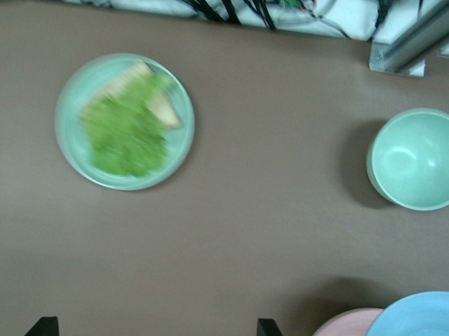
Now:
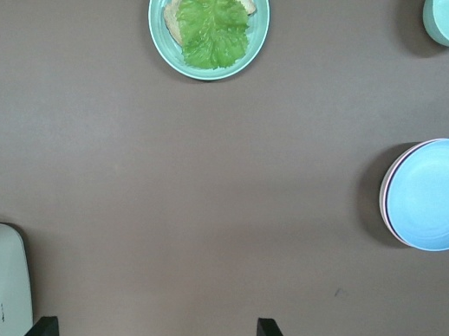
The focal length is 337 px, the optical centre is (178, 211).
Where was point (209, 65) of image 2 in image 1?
[119, 172]
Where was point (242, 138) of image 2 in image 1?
[145, 260]
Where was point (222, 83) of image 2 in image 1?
[132, 194]
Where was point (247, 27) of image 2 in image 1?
[165, 140]
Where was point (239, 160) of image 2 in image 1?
[138, 285]
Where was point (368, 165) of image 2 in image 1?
[295, 322]
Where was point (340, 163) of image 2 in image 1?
[260, 312]
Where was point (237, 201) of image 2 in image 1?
[129, 333]
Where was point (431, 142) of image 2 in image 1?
[366, 313]
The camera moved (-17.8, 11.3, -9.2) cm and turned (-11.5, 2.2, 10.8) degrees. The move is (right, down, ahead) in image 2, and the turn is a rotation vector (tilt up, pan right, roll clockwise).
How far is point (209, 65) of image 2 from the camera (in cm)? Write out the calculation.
Match in image 1: (119, 172)
Lens distortion: small
Without the rotation = (119, 172) rotated by (11.5, -2.2, -10.8) degrees = (90, 115)
Disparity in x = 90 − 209 = -119 px
Pixels from centre = 90 − 178 = -88 px
Depth = (focal length × move right − pixels from centre × move ahead) ÷ disparity = (337 × (-17.8) − (-88) × (-9.2)) ÷ (-119) = (-5998.6 − 809.6) ÷ (-119) = -6808.2 ÷ (-119) = 57.2 cm
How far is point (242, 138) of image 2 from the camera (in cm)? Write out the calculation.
Match in image 1: (145, 260)
Lens distortion: small
Without the rotation = (145, 260) rotated by (11.5, -2.2, -10.8) degrees = (136, 199)
Disparity in x = 136 − 242 = -106 px
Pixels from centre = 136 − 178 = -42 px
Depth = (focal length × move right − pixels from centre × move ahead) ÷ disparity = (337 × (-17.8) − (-42) × (-9.2)) ÷ (-106) = (-5998.6 − 386.4) ÷ (-106) = -6385 ÷ (-106) = 60.2 cm
